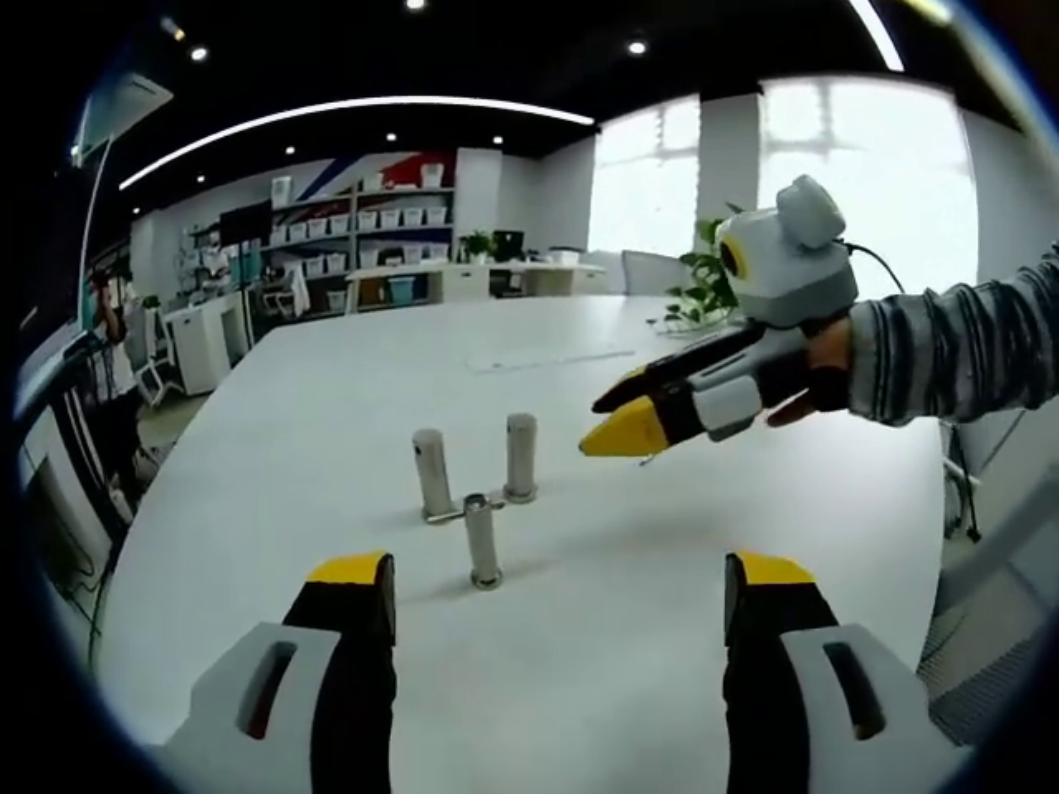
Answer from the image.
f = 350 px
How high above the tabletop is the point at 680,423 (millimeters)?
95
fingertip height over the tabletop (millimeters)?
73
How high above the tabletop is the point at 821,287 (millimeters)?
179
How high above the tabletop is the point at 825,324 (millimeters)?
160
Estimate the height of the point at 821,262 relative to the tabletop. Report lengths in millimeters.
191
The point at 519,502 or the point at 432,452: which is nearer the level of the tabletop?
point at 519,502
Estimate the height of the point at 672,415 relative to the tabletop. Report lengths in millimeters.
99
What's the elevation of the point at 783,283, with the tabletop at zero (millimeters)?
175
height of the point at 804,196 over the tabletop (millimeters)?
223
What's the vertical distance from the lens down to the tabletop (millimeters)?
175
